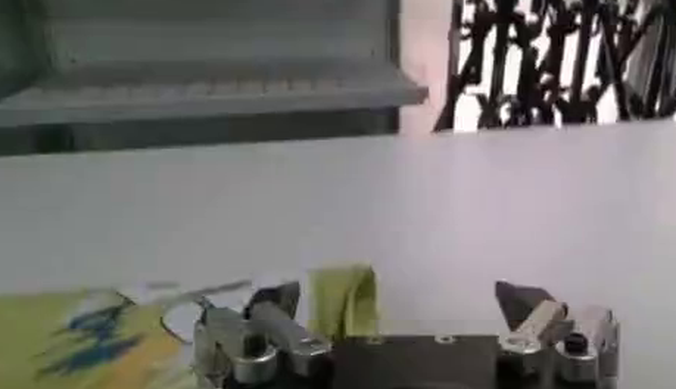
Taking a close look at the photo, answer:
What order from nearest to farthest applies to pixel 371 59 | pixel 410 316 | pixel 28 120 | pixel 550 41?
pixel 410 316 < pixel 28 120 < pixel 550 41 < pixel 371 59

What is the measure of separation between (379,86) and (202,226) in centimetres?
76.0

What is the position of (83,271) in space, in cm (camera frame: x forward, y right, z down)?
(34.7, -17.4, 5.3)

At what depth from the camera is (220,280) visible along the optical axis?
0.335 meters

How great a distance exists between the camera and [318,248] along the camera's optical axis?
0.368m

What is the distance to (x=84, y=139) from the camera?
1.323 m

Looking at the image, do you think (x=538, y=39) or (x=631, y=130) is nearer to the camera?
(x=631, y=130)

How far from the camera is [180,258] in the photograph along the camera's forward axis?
14.24 inches

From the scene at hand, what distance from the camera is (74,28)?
1.240m

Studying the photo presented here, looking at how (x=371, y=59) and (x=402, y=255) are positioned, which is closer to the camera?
(x=402, y=255)

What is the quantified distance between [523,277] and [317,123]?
1122 millimetres

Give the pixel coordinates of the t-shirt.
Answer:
(47, 355)

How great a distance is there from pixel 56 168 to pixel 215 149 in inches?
6.29

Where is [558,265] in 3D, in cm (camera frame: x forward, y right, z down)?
(33.8, 15.8, 5.1)

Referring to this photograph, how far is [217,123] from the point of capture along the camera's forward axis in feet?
4.426

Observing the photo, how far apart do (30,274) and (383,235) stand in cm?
25.0

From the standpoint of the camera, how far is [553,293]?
1.020 ft

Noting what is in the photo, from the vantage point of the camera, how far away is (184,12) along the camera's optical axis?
4.136 ft
